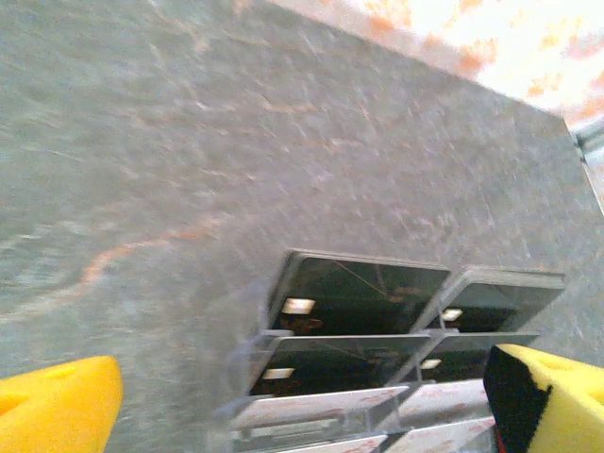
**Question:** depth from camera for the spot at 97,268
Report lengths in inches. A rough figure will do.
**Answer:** 8 in.

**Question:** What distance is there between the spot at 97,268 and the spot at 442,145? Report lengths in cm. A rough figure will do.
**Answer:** 36 cm.

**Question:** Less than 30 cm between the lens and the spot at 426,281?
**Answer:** Yes.

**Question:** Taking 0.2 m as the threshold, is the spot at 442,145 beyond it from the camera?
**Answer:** Yes.

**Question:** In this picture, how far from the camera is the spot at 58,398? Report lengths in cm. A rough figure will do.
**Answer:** 7 cm.

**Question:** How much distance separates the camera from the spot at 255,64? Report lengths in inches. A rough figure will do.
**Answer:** 13 in.

